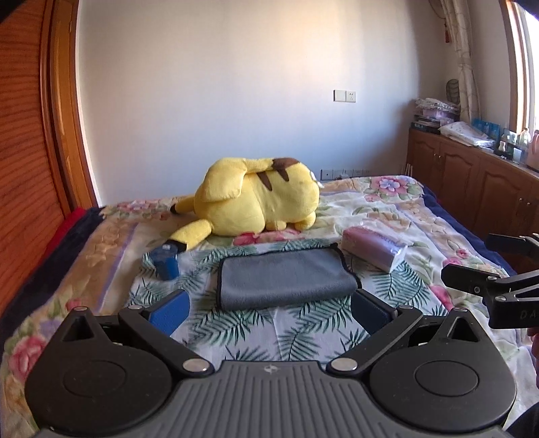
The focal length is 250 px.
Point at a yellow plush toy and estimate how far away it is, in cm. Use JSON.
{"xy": [259, 199], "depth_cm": 71.8}
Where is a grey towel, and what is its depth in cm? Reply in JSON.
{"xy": [286, 276], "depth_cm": 53.1}
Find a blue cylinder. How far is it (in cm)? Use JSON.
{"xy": [167, 263], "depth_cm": 50.7}
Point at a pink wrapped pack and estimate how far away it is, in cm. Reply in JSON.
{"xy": [374, 248], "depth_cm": 54.9}
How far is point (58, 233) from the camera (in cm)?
60.4
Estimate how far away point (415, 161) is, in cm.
165.0
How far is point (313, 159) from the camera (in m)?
1.708
